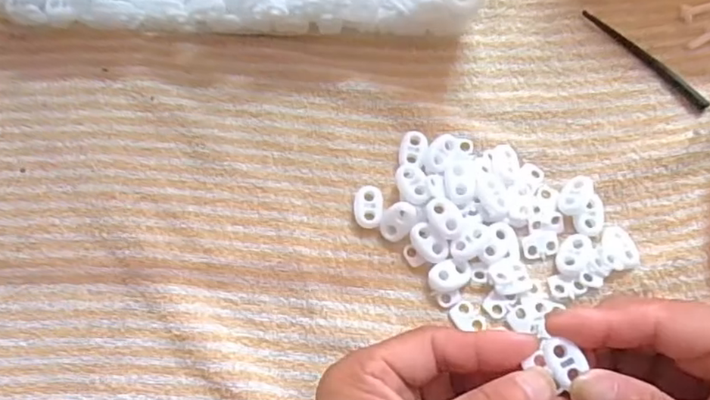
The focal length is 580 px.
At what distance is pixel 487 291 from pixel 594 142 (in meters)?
0.10

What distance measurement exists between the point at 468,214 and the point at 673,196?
0.373 feet

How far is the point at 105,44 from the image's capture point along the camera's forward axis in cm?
33.8

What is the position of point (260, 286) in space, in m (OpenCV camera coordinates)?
(-0.048, 0.044, 0.294)

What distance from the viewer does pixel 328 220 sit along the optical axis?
11.92 inches

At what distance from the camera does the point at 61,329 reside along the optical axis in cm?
28.8

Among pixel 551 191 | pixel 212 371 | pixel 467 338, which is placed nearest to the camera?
pixel 467 338

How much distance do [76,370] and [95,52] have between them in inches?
6.95

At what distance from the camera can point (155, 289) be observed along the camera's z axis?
29.0cm

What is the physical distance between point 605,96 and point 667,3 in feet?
0.24

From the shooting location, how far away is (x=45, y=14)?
0.31 metres

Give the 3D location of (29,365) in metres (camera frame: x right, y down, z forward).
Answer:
(-0.159, 0.081, 0.284)

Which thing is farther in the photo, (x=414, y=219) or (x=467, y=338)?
(x=414, y=219)

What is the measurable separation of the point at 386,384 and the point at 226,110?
0.574 ft

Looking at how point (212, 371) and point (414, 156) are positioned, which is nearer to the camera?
point (212, 371)

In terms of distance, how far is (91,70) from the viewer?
330mm

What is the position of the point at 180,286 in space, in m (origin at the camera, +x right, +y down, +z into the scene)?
(-0.088, 0.044, 0.292)

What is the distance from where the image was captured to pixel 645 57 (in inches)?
12.85

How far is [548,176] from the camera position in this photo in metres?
0.31

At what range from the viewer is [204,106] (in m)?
0.32

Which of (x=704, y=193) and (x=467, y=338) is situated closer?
(x=467, y=338)

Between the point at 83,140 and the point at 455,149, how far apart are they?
0.663 ft

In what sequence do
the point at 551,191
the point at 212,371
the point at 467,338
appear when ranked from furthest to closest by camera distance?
the point at 551,191 > the point at 212,371 > the point at 467,338
